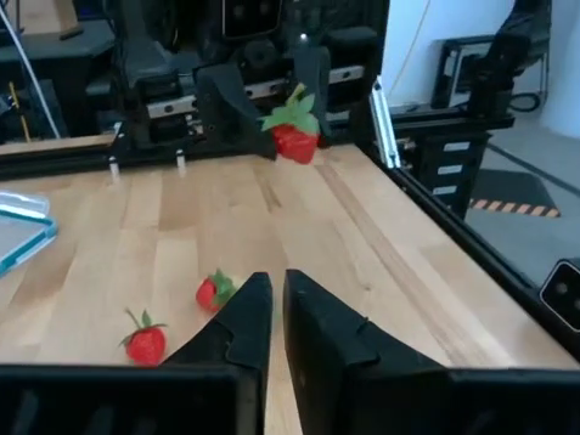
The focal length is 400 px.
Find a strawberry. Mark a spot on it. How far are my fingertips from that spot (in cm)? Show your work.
Where the fingertips would meet: at (276, 291), depth ≈ 11.0 cm
Strawberry: at (145, 342), depth ≈ 30.6 cm
Forward = object depth − fingertip depth = 30.6 − 11.0 = 19.6 cm
Right of the fingertips ≈ -8.3 cm
Down from the fingertips ≈ 7.4 cm
Distance = √(forward² + right² + down²) = √(19.6² + (-8.3)² + 7.4²) = 22.5 cm
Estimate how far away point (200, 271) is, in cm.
41.1
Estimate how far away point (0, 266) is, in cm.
42.0
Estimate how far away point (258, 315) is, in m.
0.077
